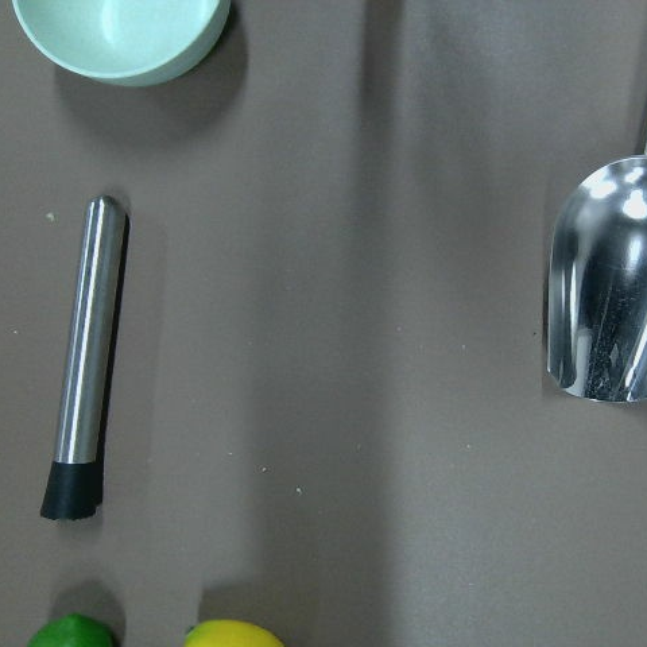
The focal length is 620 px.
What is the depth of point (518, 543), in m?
0.39
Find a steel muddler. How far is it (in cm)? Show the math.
Pixel: (81, 359)
Opposite edges: (69, 519), (117, 202)
Apparent span = √((117 − 69)² + (519 − 202)²) = 321 px
True span ≈ 20.4 cm
Distance = focal length × true span ÷ apparent span = 620 × 20.4 ÷ 321 = 39.4 cm
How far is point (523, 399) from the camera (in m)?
0.39
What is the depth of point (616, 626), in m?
0.39
